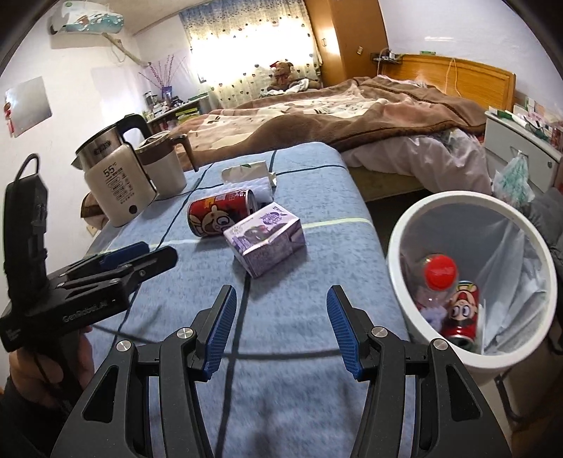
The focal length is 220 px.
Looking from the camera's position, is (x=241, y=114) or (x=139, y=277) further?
(x=241, y=114)

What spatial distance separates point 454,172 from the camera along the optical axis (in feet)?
1.919

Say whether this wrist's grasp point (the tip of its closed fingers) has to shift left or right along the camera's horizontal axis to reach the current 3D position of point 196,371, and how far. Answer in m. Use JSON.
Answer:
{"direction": "left", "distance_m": 0.031}

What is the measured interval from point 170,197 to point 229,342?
1.248ft

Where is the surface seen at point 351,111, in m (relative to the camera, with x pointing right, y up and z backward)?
(0.348, 0.610, -0.883)

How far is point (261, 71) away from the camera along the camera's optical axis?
2118 mm

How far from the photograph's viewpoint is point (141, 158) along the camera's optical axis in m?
0.370

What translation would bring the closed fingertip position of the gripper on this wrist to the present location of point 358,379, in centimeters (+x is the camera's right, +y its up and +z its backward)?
(2.8, -1.6, 6.5)

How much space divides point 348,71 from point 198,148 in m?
1.719

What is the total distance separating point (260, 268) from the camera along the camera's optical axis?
218 mm

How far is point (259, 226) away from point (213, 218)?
0.239 feet

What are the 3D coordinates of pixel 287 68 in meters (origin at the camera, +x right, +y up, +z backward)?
(0.091, 2.013, -2.018)

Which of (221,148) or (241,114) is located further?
(241,114)

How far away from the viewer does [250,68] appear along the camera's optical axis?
2.075m

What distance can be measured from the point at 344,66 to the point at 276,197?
2.059m

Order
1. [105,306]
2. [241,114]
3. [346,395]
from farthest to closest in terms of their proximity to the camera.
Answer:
1. [241,114]
2. [346,395]
3. [105,306]

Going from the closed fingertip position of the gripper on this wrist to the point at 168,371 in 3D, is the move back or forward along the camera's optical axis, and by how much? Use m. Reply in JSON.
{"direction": "back", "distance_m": 0.075}

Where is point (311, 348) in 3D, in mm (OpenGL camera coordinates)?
(26, -89, -157)

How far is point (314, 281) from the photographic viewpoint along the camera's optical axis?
0.208 m

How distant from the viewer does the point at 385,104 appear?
0.788m

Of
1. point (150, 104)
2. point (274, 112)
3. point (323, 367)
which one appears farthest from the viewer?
point (150, 104)

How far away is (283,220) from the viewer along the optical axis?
0.730ft

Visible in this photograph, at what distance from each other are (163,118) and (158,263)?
2.706 metres

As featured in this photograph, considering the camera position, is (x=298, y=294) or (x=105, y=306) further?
(x=298, y=294)

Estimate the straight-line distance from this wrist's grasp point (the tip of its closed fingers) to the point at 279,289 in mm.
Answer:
81

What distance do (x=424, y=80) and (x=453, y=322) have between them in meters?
1.783

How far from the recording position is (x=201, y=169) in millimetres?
510
